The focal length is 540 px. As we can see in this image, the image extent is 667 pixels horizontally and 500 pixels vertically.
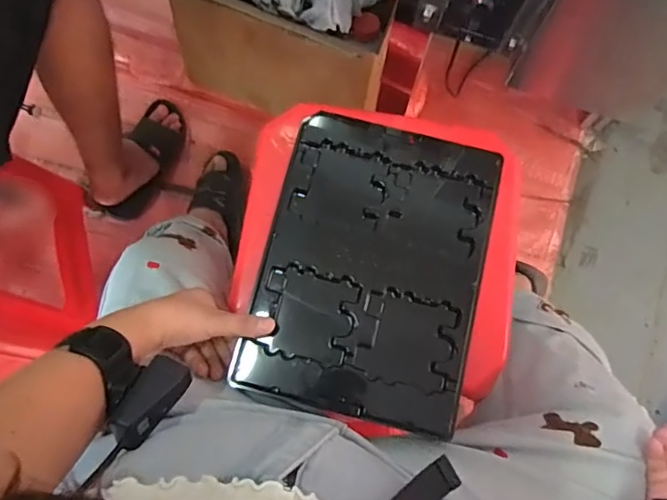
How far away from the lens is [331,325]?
0.526 metres

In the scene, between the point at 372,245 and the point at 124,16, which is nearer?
the point at 372,245

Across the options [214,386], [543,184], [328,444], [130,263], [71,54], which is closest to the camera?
[328,444]

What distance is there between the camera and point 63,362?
1.256ft

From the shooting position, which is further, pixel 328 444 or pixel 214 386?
pixel 214 386

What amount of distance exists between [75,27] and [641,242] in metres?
1.123

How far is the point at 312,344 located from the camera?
1.707 ft

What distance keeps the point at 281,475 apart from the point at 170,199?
0.893 metres

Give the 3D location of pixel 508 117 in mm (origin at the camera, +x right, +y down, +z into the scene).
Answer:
(371, -281, 1140)

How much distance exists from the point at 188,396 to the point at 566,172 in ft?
3.174

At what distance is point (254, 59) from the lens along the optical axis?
1021 millimetres

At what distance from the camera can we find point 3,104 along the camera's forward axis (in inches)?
24.83

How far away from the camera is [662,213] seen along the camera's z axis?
3.788 ft

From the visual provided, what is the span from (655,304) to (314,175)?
87.6 centimetres

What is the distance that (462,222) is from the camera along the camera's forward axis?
55.2cm

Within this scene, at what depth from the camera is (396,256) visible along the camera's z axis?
0.539 m

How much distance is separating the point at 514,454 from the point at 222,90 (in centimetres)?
87.7

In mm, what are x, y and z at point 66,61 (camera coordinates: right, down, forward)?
(-392, -276, 789)

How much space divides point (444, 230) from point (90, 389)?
35.2 centimetres

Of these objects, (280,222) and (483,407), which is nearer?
(280,222)

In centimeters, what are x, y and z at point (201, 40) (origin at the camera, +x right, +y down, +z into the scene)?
(-25.1, -39.7, 102.1)

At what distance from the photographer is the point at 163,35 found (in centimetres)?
125.5

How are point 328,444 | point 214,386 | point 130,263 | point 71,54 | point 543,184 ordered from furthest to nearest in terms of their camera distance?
point 543,184, point 71,54, point 130,263, point 214,386, point 328,444
